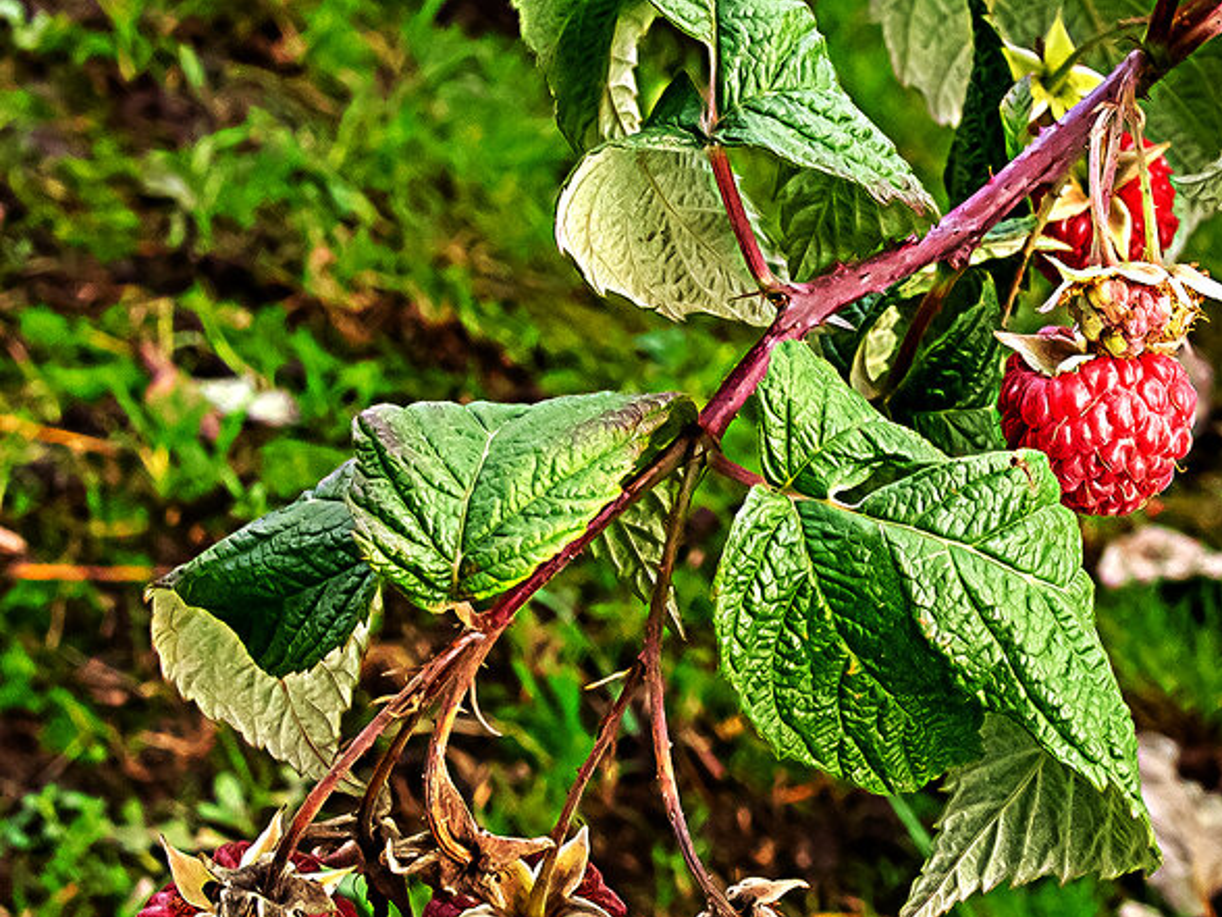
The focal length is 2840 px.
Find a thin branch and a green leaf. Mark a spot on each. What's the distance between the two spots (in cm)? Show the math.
Thin branch: pixel (661, 714), depth ≈ 23.1 cm
Green leaf: pixel (909, 597), depth ≈ 23.8 cm
Gap across the image ≈ 2.2 cm
Depth gap = 23.8 - 23.1 = 0.7 cm
Straight-line distance = sqrt(gap across the image^2 + depth gap^2) = sqrt(2.2^2 + 0.7^2) = 2.3 cm
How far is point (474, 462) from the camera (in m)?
0.237
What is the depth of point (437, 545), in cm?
23.0
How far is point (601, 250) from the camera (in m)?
0.278
